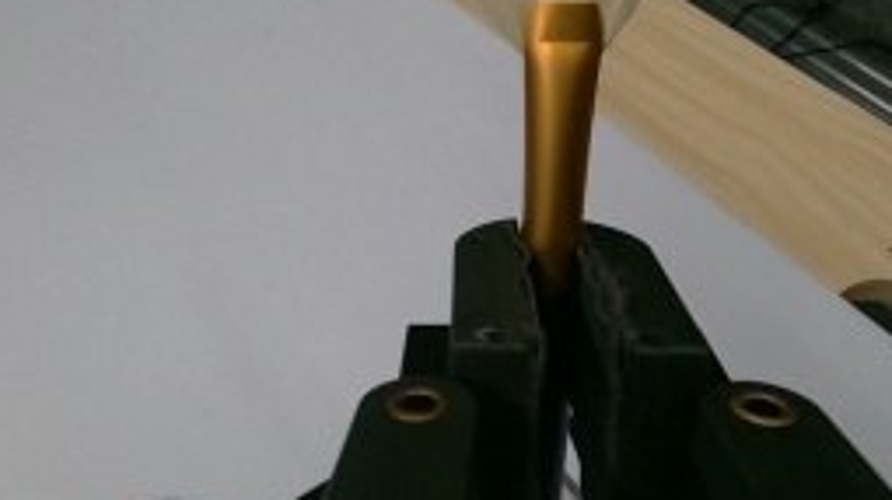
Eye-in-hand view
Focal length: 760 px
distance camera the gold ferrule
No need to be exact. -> Close to 9 cm.
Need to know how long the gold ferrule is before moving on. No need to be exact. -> Approximately 4 cm.
